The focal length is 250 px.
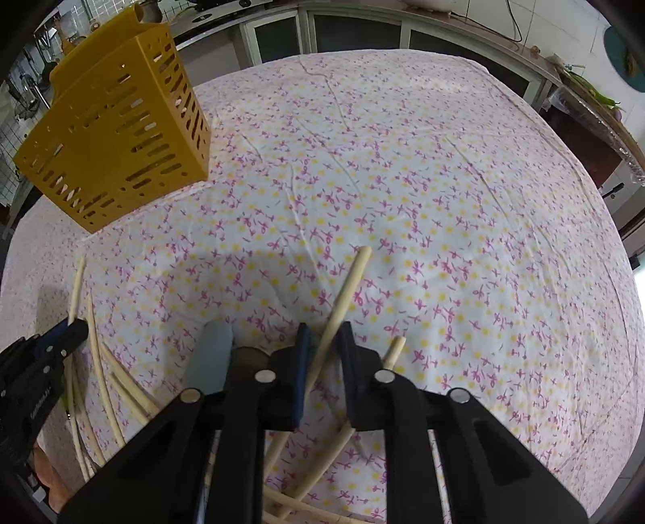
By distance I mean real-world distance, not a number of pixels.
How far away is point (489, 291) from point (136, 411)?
237 millimetres

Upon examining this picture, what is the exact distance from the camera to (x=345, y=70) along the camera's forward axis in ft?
0.738

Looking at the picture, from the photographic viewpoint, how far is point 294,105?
0.199 meters

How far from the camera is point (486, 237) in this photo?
0.137m

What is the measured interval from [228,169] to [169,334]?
127mm

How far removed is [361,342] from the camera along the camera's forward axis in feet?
0.394

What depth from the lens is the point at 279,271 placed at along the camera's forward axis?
5.43 inches

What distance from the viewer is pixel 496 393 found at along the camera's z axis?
10.1 cm

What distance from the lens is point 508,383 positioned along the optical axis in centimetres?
10.2

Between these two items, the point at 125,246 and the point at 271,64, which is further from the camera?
the point at 271,64

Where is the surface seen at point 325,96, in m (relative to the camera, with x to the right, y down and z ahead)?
(0.002, -0.164, 0.202)

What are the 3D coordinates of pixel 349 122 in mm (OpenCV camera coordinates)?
(22, -120, 185)

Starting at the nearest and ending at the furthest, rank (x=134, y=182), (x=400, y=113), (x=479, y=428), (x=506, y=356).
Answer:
1. (x=479, y=428)
2. (x=506, y=356)
3. (x=134, y=182)
4. (x=400, y=113)

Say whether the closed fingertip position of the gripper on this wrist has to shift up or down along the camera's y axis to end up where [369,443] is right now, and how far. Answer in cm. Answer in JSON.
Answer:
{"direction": "down", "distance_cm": 5.3}

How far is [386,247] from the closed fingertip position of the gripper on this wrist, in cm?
5.9

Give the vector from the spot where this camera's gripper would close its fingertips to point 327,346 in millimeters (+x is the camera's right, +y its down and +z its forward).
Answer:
(1, 5, -9)

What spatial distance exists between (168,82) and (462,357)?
0.812ft

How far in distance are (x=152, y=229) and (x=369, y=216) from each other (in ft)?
0.521

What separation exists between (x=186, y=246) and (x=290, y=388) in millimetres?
122

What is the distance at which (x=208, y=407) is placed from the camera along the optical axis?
2.54 inches

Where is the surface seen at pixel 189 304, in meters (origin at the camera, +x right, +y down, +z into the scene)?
(-0.081, 0.024, 0.133)

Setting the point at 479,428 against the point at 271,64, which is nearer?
the point at 479,428

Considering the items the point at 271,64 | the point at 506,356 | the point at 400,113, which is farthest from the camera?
the point at 271,64

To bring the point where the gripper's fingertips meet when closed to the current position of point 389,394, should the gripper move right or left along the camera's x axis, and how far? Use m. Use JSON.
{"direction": "right", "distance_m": 0.020}

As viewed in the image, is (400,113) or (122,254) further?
(400,113)

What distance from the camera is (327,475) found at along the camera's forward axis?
0.093m

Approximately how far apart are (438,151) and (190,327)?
0.217m
